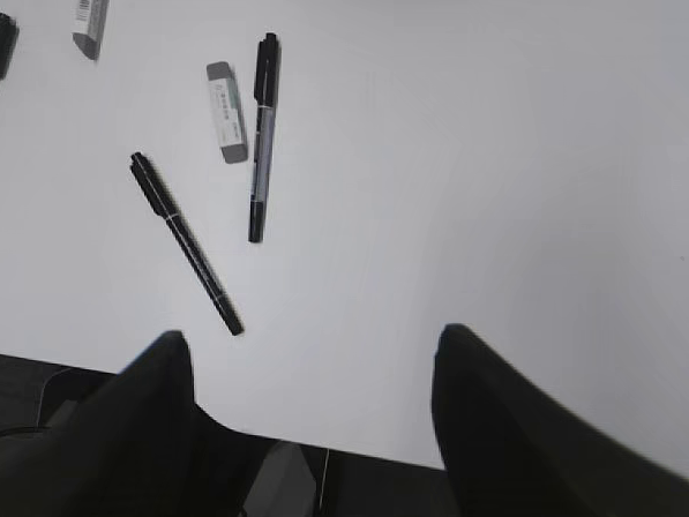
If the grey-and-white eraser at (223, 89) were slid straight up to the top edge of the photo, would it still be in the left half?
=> yes
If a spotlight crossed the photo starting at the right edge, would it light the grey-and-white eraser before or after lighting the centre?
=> after
